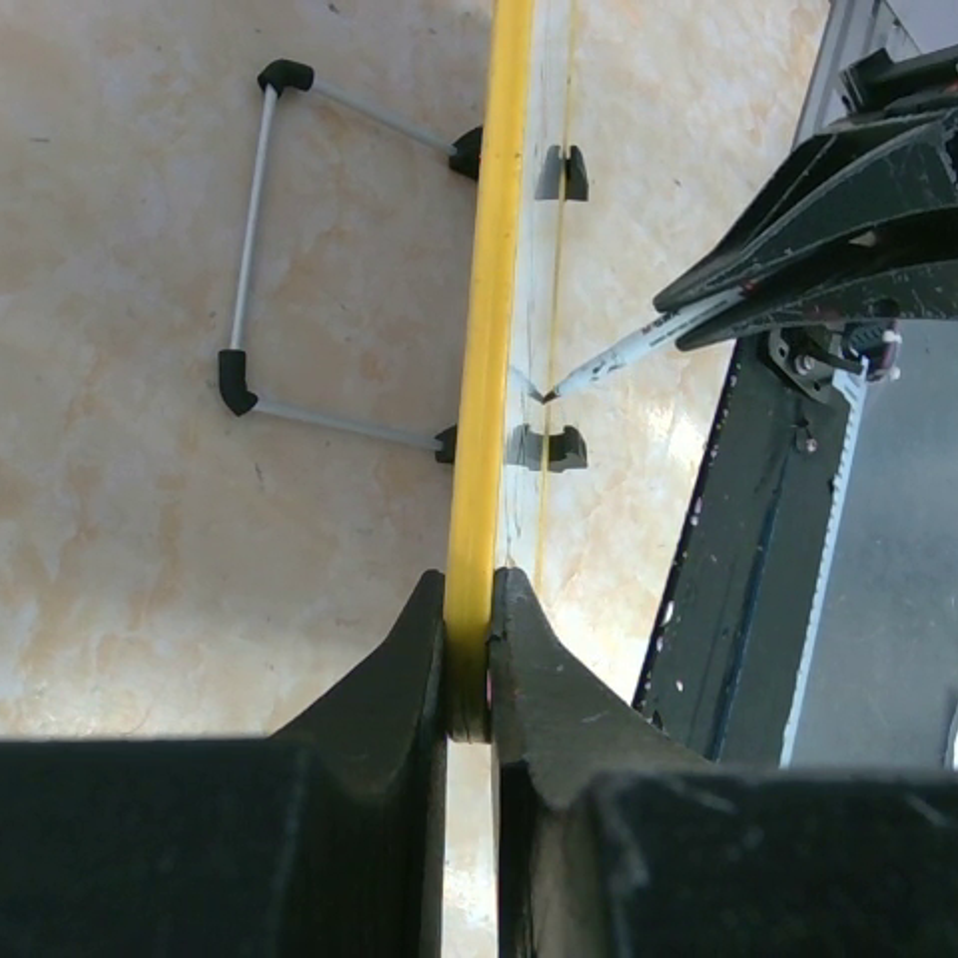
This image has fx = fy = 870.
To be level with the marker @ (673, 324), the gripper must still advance 6 in.
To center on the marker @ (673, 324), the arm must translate right.
